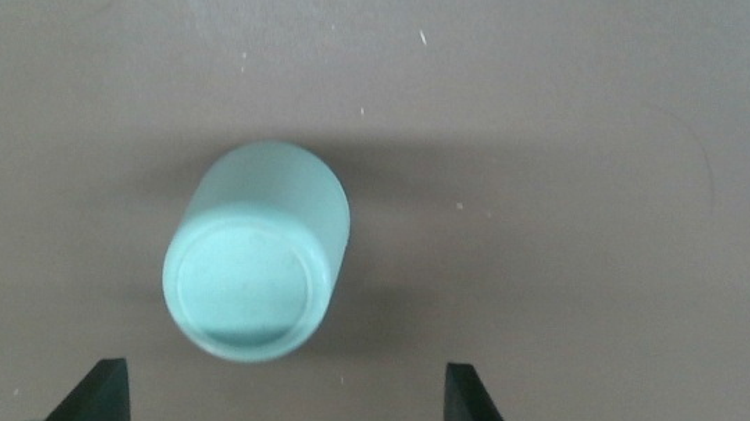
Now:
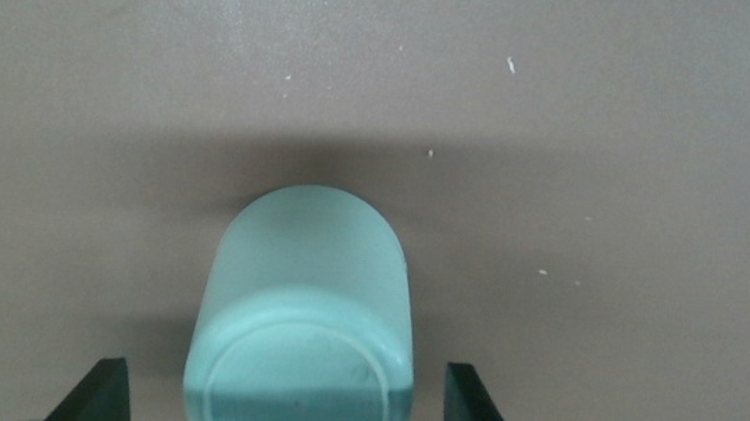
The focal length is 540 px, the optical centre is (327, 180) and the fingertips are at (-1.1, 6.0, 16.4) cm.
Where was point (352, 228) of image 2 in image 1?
[297, 170]
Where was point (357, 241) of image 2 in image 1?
[298, 175]
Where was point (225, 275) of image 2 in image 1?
[194, 204]
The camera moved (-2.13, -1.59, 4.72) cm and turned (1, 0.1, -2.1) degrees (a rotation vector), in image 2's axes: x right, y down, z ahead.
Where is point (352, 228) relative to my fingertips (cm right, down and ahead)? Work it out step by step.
In image 1: (297, 170)
Lens distortion: small
Corrected for the turn = (297, 170) rotated by (-1, -0.1, 2.1) degrees = (296, 178)
Shift in x = 296 - 352 = -56 px
Pixels from centre = 296 - 327 = -31 px
Depth = (focal length * move right - pixels from centre * move ahead) / shift = (540 * (-2.13) - (-31) * 4.72) / (-56) = (-1150.2 - (-146.32)) / (-56) = -1003.88 / (-56) = 17.9 cm
Right of the camera = (x - centre x) * depth / focal length = (352 - 327) * 17.9 / 540 = 0.8 cm
Down from the camera = (y - centre y) * depth / focal length = (228 - 180) * 17.9 / 540 = 1.6 cm
From the fingertips = (right, down, depth) - fingertips = (0.8, 1.6, 17.9) - (-1.1, 6.0, 16.4) = (1.9, -4.4, 1.5) cm
If I closed now, would that point be between the fingertips? no
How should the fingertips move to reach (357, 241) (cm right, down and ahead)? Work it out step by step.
In image 1: (298, 175)
Lens distortion: small
Corrected for the turn = (298, 175) rotated by (-1, -0.1, 2.1) degrees = (297, 183)
Shift in x = 297 - 357 = -60 px
Pixels from centre = 297 - 327 = -30 px
Depth = (focal length * move right - pixels from centre * move ahead) / shift = (540 * (-2.13) - (-30) * 4.72) / (-60) = (-1150.2 - (-141.6)) / (-60) = -1008.6 / (-60) = 16.8 cm
Right of the camera = (x - centre x) * depth / focal length = (357 - 327) * 16.8 / 540 = 0.9 cm
Down from the camera = (y - centre y) * depth / focal length = (241 - 180) * 16.8 / 540 = 1.9 cm
From the fingertips = (right, down, depth) - fingertips = (0.9, 1.9, 16.8) - (-1.1, 6.0, 16.4) = (2.0, -4.1, 0.4) cm
If I closed now, would that point be between the fingertips? no
